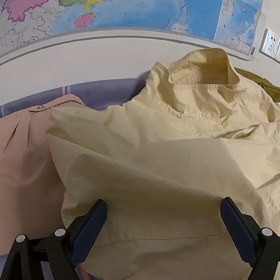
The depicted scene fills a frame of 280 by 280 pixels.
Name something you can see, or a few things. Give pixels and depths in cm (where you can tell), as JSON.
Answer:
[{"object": "cream jacket", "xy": [187, 160]}, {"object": "white wall", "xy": [86, 59], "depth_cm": 26.7}, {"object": "large coloured map", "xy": [117, 5]}, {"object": "lavender sheet", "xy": [111, 92], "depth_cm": 30.9}, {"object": "pink garment", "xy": [4, 160]}]

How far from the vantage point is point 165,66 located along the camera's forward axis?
0.264 metres

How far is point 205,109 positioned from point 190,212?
0.677 ft

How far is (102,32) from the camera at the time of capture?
0.238m

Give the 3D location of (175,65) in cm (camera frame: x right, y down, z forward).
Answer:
(6.2, -14.6, 27.3)

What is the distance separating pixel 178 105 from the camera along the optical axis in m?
0.254

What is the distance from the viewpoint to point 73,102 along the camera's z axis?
254mm

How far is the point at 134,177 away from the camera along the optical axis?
106 mm

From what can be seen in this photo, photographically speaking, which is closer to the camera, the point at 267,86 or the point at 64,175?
the point at 64,175

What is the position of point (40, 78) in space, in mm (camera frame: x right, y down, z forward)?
(-209, -130, 258)

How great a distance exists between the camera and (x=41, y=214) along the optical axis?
0.113 meters

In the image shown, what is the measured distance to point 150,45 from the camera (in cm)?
27.8

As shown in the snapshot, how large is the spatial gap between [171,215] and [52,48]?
32.8 cm

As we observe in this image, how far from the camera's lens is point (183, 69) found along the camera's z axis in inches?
10.79

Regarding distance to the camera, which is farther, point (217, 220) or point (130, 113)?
point (130, 113)

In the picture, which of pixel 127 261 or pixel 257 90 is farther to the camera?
pixel 257 90

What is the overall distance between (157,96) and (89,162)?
189mm

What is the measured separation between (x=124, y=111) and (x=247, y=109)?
0.231 m
